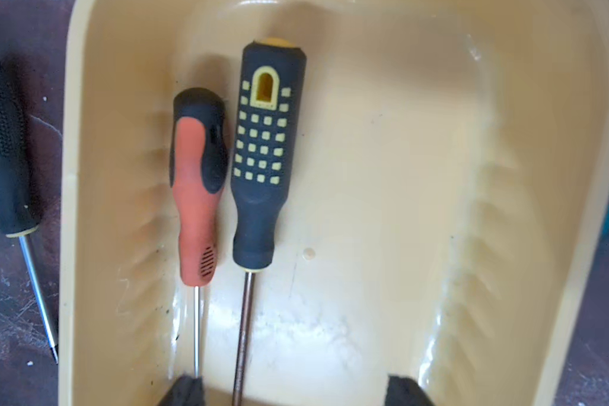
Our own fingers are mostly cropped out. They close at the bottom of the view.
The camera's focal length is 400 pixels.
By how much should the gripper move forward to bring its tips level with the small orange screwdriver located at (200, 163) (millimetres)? 86 millimetres
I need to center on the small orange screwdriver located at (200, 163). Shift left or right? left
